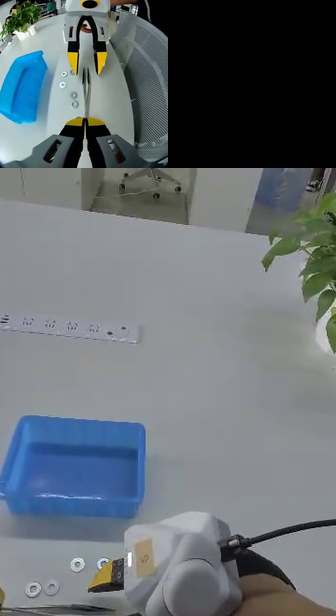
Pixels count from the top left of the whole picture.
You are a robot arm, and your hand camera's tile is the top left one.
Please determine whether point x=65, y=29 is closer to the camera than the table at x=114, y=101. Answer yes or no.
Yes
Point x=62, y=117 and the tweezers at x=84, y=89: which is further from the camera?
the tweezers at x=84, y=89
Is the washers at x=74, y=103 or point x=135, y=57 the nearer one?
I'd say the washers at x=74, y=103.
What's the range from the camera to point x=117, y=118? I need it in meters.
Maybe 0.122 meters.
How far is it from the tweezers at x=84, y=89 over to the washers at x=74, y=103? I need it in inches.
Estimated: 1.4 inches.
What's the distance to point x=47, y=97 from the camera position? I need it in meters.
Point x=47, y=97 sits about 0.145 meters away.
